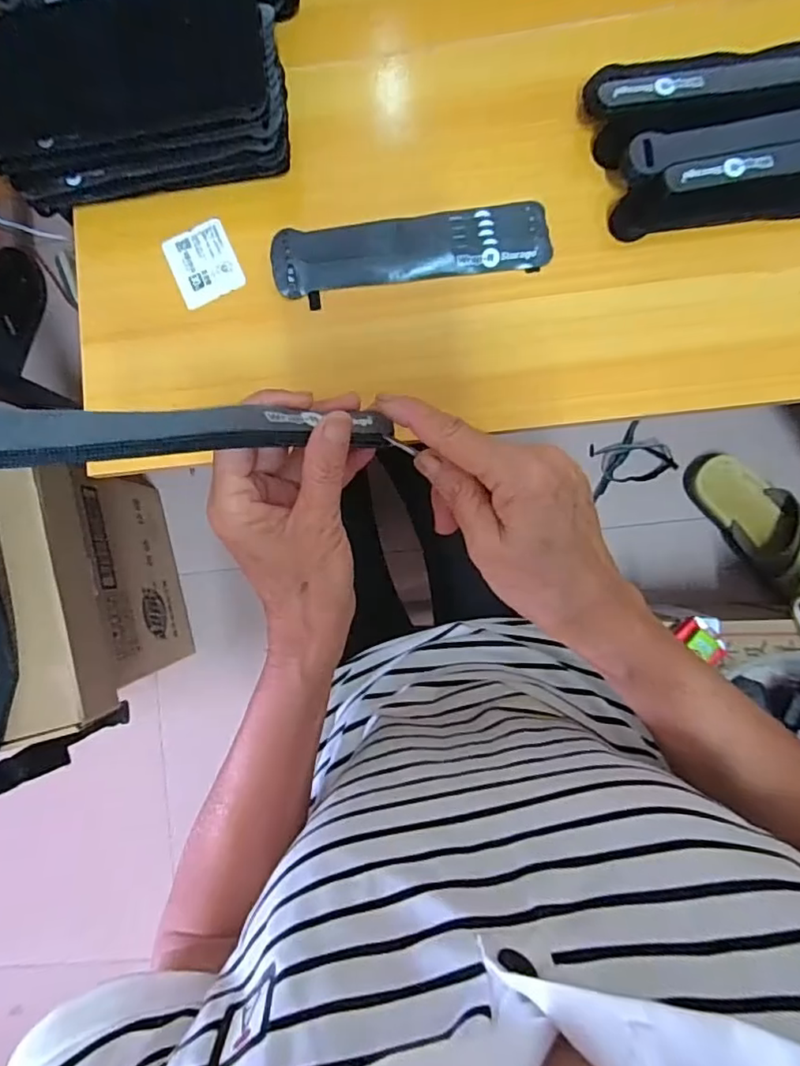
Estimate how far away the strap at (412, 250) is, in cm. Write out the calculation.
Edges: (272, 274), (552, 242)
Actual size ~ 20.6 cm
Size in the image = sqrt((552 - 272)**2 + (274 - 242)**2) = 282 px
Focal length ~ 570 px
Distance from the camera = focal length * actual size / size in the image = 570 * 20.6 / 282 = 41.6 cm
